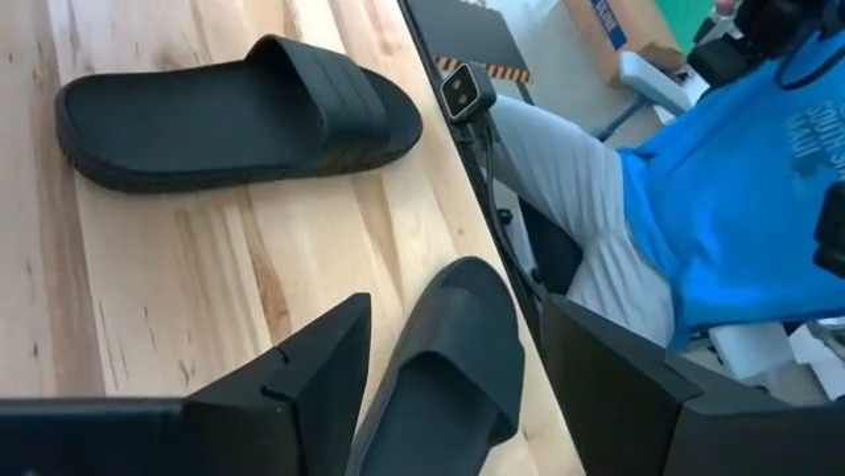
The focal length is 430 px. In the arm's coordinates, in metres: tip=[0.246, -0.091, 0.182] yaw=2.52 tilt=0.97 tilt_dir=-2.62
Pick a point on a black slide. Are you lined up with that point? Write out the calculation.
Black slide: pixel (283, 114)
Spot straight below the gripper: (274, 408)
Offset right in the picture ~ -0.036 m (measured in the arm's xy plane; from this camera angle, the point appears right of the landing spot)
Offset up in the picture ~ 0.201 m
Picture right, in the arm's axes = (cos(yaw), sin(yaw)) = (cos(2.52), sin(2.52)) = (-0.813, 0.582)
Picture up, in the arm's axes = (-sin(yaw), cos(yaw)) = (-0.582, -0.813)
Move = offset right * picture right + offset up * picture up = -0.036 * (-0.813, 0.582) + 0.201 * (-0.582, -0.813) = (-0.088, -0.184) m
Goal = tip + move = (0.246, -0.091) + (-0.088, -0.184) = (0.158, -0.275) m
Distance to move = sqrt((-0.088)**2 + (-0.184)**2) = 0.204 m
Lined up (within 0.02 m)? 0.204 >= 0.02, so no
